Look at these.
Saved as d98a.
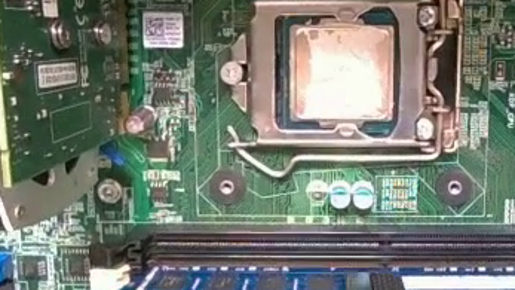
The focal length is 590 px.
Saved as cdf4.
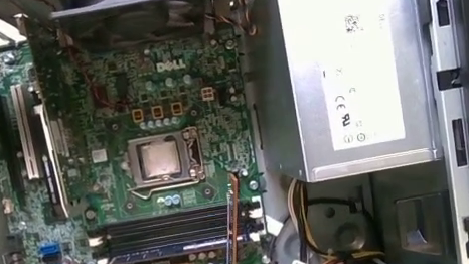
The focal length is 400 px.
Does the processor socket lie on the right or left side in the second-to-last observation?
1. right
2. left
1.
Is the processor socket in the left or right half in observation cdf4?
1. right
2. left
2.
